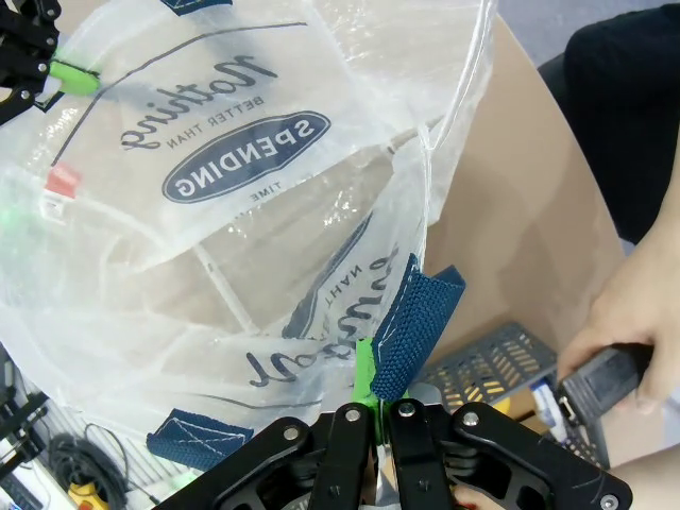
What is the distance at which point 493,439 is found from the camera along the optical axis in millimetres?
85

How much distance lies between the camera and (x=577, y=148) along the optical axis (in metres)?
0.34

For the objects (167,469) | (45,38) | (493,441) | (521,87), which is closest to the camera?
(493,441)

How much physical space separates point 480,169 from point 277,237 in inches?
8.34

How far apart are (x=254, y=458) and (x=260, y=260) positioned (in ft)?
0.99

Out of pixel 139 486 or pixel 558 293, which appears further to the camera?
pixel 139 486

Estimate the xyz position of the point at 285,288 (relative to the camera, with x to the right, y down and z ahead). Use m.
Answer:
(-0.056, 0.026, 0.387)

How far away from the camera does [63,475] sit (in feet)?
2.14

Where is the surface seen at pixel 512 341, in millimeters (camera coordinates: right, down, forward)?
(172, 79, 355)

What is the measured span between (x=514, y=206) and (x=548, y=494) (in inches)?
13.42

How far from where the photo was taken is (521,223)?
14.33 inches

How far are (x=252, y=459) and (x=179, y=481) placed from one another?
75.8 cm

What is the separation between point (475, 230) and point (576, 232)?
119 mm

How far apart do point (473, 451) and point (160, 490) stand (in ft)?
2.74

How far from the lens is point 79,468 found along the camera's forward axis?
0.66m

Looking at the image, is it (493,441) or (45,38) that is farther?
(45,38)

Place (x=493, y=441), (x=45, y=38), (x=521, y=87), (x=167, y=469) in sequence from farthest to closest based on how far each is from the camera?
(x=167, y=469) → (x=521, y=87) → (x=45, y=38) → (x=493, y=441)

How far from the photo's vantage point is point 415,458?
0.08m

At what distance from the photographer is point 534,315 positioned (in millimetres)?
381

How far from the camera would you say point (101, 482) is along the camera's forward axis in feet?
2.12

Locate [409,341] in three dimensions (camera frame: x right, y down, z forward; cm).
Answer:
(2.2, 2.5, 12.2)

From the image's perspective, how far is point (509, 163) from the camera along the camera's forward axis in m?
0.35

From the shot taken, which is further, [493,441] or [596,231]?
[596,231]
